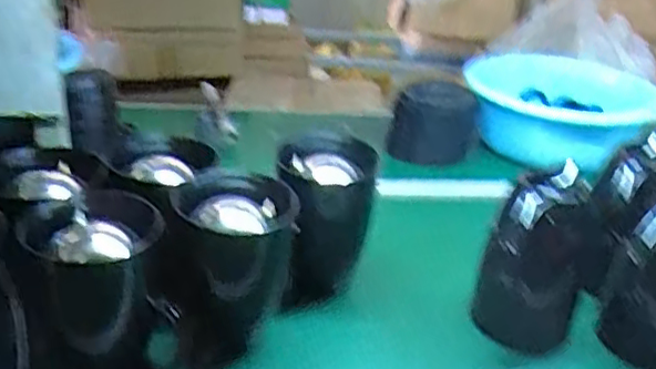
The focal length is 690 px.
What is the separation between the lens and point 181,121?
1339 millimetres

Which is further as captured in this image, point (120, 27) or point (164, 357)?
point (120, 27)

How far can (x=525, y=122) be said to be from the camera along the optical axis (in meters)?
1.334

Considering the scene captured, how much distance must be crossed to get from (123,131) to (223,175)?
1.656ft

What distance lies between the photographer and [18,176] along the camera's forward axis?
0.794 metres

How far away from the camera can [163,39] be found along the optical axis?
1.785m

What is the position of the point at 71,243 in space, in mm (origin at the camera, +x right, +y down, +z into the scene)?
(-253, 58, 681)

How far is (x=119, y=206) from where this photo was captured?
737 mm

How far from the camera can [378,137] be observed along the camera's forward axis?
1377mm

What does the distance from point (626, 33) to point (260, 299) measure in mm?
1694

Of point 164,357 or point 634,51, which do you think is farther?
point 634,51

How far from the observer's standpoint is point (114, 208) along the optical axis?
0.742m

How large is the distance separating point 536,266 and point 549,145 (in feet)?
1.856

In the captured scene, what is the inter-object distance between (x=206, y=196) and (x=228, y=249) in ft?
0.299

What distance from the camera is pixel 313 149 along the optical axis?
0.893 m

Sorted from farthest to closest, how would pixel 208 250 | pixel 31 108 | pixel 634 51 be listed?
1. pixel 634 51
2. pixel 31 108
3. pixel 208 250

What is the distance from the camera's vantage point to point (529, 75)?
5.056 ft

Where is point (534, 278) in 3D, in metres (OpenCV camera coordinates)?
(0.255, 0.116, 0.847)

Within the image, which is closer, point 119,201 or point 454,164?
point 119,201

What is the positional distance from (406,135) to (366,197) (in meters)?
0.506

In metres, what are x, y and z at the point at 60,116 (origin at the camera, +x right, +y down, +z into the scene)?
(-0.409, -0.103, 1.051)

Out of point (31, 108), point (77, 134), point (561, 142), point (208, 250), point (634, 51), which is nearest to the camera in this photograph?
point (208, 250)

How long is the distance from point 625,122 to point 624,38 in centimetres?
90.9
